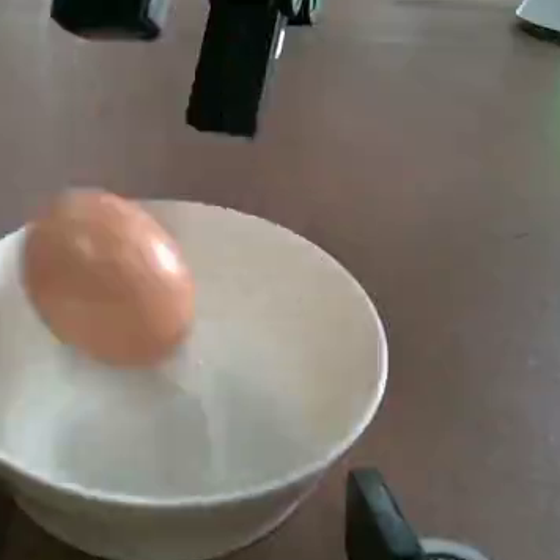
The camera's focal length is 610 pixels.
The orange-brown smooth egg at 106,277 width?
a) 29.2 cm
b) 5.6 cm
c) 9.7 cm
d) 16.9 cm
b) 5.6 cm
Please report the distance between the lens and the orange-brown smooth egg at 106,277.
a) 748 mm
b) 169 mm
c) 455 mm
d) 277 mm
b) 169 mm
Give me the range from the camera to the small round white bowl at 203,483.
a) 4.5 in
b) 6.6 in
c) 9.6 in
b) 6.6 in
